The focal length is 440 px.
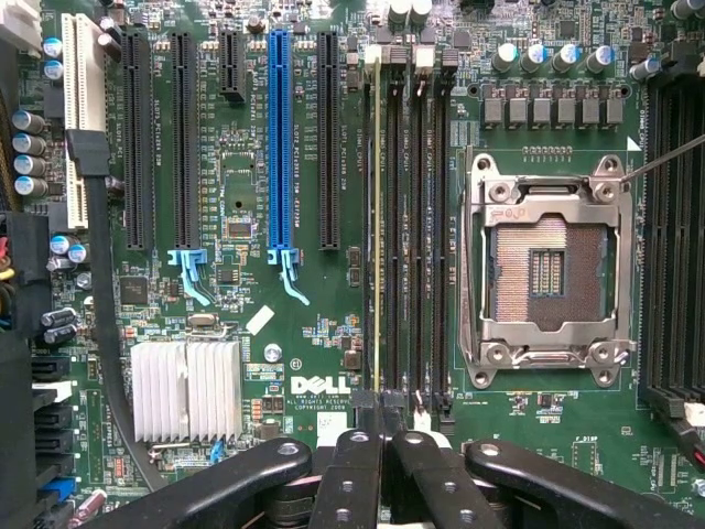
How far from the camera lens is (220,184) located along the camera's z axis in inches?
7.59

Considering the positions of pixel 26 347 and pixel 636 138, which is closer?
pixel 26 347

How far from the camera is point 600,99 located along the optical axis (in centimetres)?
19.1

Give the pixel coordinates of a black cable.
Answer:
[101, 285]

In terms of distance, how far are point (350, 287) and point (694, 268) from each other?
15.6cm

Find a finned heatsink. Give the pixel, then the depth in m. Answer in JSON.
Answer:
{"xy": [185, 388], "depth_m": 0.189}

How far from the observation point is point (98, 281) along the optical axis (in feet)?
0.608

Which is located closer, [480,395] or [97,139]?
[97,139]

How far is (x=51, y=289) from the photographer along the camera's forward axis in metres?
0.194

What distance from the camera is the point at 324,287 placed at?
0.195 m

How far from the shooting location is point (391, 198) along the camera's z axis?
0.191 m

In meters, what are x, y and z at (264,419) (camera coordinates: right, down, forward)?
(-0.040, 0.068, 0.198)

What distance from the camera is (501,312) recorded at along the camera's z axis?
19.3 centimetres

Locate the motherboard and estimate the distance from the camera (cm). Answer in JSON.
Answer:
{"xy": [238, 176], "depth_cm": 19.3}

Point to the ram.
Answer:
(377, 219)

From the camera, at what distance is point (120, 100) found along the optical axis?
0.190 meters

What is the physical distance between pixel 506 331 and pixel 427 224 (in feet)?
0.192

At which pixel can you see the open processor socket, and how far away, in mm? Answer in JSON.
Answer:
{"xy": [549, 270], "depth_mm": 193}

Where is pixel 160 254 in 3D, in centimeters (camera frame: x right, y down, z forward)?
(-8.6, -0.7, 19.4)

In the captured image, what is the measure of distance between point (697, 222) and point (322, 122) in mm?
174

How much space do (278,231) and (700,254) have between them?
0.188 m
